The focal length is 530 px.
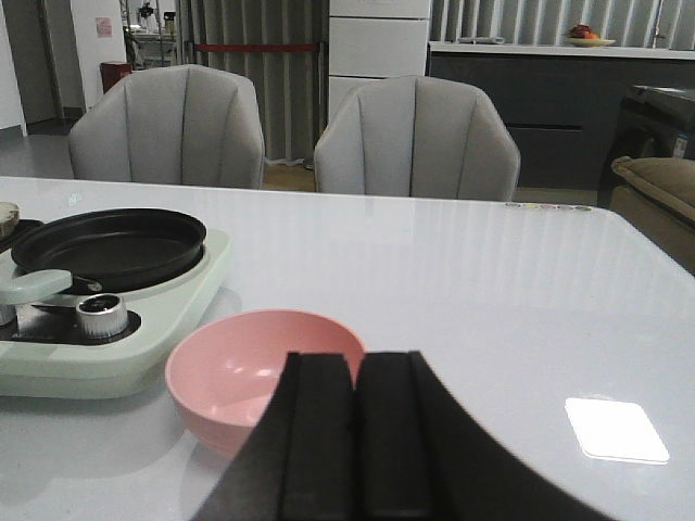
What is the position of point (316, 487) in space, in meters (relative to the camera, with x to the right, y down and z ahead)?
(-0.004, 0.035, 0.078)

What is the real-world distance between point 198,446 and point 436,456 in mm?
324

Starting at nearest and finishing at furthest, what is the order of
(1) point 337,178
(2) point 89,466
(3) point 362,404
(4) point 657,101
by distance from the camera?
1. (3) point 362,404
2. (2) point 89,466
3. (1) point 337,178
4. (4) point 657,101

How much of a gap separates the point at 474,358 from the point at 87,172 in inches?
45.77

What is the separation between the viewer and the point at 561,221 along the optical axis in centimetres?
81.6

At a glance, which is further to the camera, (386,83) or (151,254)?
(386,83)

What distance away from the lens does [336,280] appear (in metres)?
0.609

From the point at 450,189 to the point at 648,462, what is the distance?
992mm

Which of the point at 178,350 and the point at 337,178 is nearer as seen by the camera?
the point at 178,350

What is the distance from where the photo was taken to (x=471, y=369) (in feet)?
1.509

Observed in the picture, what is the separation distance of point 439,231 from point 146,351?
494 millimetres

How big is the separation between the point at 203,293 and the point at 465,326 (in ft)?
0.827

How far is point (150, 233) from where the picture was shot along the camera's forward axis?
56.5 centimetres

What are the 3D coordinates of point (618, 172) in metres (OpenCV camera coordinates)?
(0.818, -0.227, 1.610)

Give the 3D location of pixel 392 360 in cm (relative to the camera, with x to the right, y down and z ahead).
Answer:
(1.0, 2.4, 11.2)

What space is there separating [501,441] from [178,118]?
1239 millimetres

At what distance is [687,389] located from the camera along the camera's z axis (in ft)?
1.457

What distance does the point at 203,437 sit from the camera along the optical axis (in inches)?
12.52

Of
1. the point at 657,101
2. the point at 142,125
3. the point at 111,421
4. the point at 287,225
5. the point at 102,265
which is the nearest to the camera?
the point at 111,421

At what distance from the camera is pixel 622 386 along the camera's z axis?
445mm

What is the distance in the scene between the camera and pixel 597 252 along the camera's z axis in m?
0.711

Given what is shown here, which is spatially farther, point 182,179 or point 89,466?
point 182,179

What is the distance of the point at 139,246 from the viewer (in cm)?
54.0
